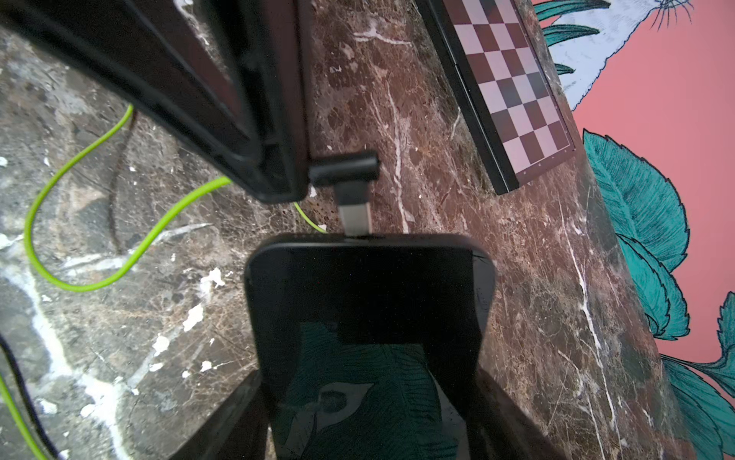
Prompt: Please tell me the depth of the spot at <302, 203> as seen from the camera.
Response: It's roughly 19.8 cm from the lens.

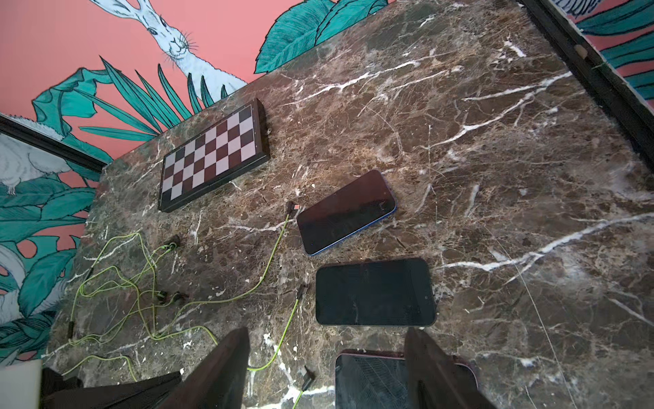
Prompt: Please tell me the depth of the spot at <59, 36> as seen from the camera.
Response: It's roughly 47.6 cm from the lens.

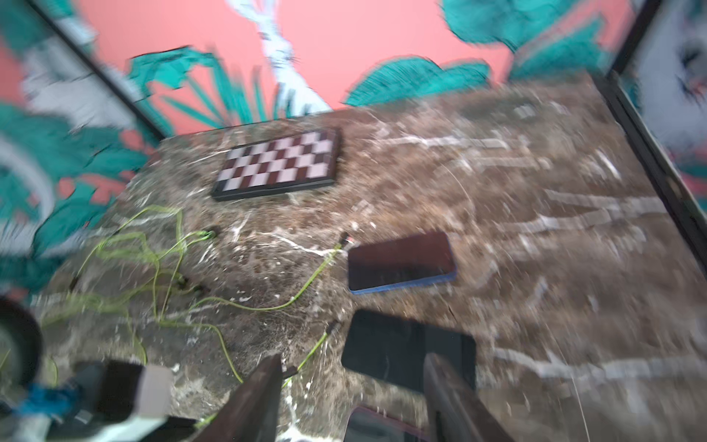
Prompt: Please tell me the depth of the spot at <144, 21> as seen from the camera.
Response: It's roughly 57.6 cm from the lens.

